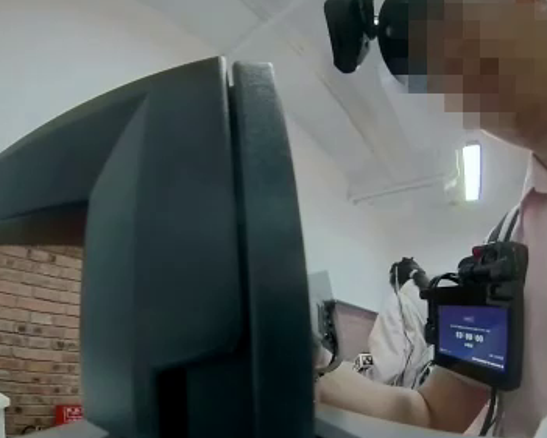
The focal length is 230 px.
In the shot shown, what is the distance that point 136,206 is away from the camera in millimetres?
70

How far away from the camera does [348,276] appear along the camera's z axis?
285.7 centimetres

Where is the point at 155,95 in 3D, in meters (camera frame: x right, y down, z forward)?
(-0.045, -0.053, 0.088)

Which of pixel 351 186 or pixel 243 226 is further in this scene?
pixel 351 186

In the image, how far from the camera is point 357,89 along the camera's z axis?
223.9cm

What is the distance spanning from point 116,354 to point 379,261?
4323 millimetres

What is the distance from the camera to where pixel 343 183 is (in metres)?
3.232

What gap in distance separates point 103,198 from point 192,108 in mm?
46

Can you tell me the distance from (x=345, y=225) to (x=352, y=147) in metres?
0.931

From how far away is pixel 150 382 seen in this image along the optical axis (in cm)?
4.9

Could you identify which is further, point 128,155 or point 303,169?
point 303,169

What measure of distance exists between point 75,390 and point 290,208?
135.8 centimetres

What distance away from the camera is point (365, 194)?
321.1 centimetres

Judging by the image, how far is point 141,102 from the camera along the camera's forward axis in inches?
3.48

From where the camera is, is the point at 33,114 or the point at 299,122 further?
the point at 299,122

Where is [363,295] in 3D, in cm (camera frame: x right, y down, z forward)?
(132.4, 102.9, 322.2)

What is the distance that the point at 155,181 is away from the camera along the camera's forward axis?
0.237 feet

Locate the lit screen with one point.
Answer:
(474, 339)
